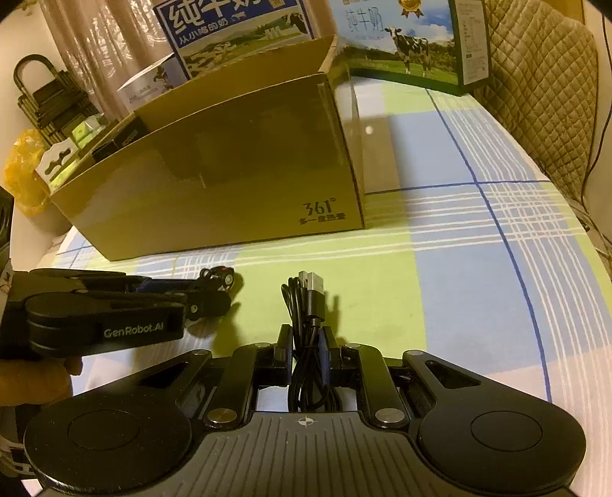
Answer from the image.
How far does the camera sit from the spot at (342, 25), in millimeters?

Estimated at 415 mm.

Estimate depth: the checked cloth near (478, 275). Report lengths in millimeters.

Its depth is about 171 mm.

How much deeper does the spot at (380, 317) sit in the image than the spot at (331, 82), in millimeters?

33 mm behind.

